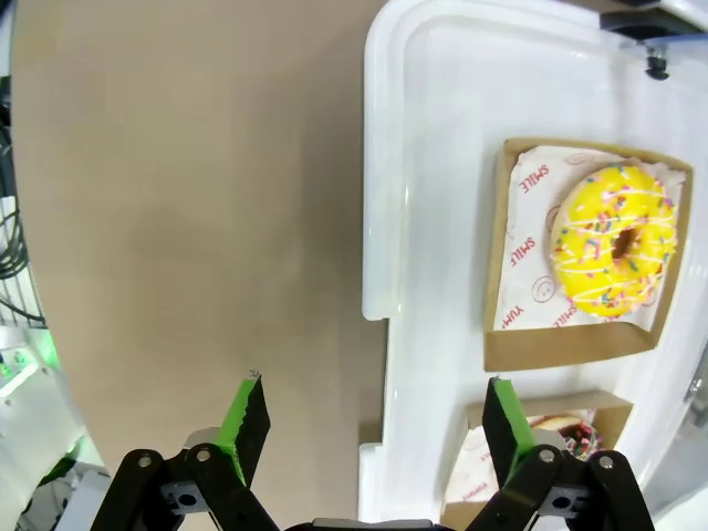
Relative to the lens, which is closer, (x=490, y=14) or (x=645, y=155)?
(x=490, y=14)

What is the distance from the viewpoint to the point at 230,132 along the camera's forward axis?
20.3 centimetres

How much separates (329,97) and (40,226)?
0.212m

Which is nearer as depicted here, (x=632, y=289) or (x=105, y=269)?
(x=632, y=289)

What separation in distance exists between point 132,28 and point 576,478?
0.932 ft

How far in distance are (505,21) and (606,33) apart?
0.207 ft

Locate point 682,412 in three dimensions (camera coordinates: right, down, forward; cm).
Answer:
(31.2, 13.1, 27.3)

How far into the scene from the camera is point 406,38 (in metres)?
0.166

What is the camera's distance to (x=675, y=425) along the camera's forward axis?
283 mm

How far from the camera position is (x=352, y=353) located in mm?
254

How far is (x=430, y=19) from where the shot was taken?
0.164 metres

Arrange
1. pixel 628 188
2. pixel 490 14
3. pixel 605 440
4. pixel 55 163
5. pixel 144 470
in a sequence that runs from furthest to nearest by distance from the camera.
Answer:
pixel 605 440, pixel 55 163, pixel 628 188, pixel 490 14, pixel 144 470

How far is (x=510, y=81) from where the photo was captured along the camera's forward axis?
0.186m

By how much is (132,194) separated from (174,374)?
127mm

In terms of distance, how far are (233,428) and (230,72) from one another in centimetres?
17.7

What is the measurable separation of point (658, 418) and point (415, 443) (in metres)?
0.251

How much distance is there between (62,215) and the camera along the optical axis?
214 millimetres

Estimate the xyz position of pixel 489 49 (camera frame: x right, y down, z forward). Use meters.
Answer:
(0.070, -0.117, 0.177)

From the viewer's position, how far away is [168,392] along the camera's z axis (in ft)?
0.866

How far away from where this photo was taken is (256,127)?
20.3 centimetres

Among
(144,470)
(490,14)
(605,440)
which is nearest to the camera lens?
(144,470)

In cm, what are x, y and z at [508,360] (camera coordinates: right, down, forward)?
(9.3, 5.1, 22.6)
